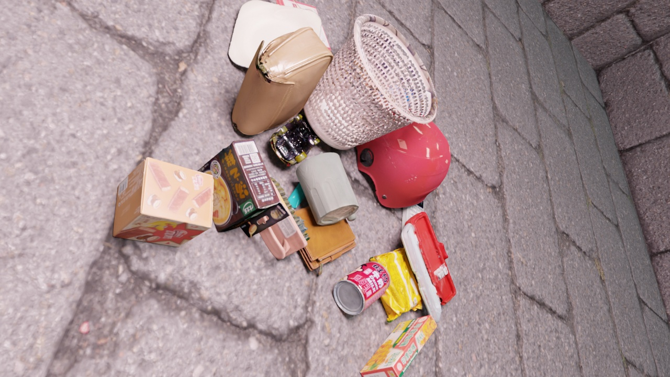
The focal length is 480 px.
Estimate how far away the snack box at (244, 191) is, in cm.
71.5
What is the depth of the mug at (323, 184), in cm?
85.6
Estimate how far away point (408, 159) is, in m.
0.967
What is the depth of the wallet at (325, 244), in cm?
85.7
